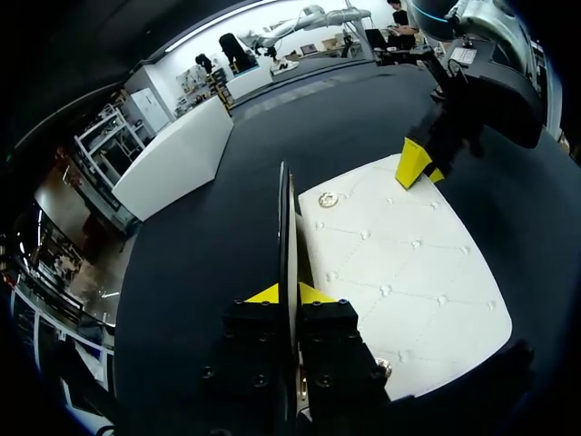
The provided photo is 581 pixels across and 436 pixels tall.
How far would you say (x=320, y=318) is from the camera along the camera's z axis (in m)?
0.07

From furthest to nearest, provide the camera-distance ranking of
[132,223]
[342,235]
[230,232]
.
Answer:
[132,223]
[230,232]
[342,235]

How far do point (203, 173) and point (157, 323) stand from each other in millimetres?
331

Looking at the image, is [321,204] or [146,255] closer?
[321,204]

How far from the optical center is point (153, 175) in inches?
14.84

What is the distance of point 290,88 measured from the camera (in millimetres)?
808

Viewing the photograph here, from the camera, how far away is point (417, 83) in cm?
43.7

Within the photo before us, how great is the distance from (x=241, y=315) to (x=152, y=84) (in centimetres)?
565.5

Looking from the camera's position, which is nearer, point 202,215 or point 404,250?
point 404,250

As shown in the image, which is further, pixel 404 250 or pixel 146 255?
pixel 146 255

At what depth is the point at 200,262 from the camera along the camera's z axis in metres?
0.27

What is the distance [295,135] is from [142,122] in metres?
4.35

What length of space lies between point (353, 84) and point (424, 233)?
693mm

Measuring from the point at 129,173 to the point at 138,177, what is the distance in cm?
3.2

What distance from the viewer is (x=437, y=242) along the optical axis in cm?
11.4

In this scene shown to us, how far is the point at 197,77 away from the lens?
3.59 meters

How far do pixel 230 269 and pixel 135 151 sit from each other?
3.95 meters

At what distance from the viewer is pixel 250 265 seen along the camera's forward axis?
23.2 cm

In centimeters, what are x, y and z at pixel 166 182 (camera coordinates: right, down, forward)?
(-30.3, -8.5, 39.7)

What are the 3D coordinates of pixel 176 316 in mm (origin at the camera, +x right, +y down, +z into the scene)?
(-165, 145, 217)

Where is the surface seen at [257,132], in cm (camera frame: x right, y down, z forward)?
(-9.6, -24.7, 52.0)

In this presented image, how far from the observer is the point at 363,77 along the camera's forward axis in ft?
1.97

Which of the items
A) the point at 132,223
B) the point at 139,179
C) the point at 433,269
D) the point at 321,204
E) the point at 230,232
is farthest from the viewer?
the point at 132,223
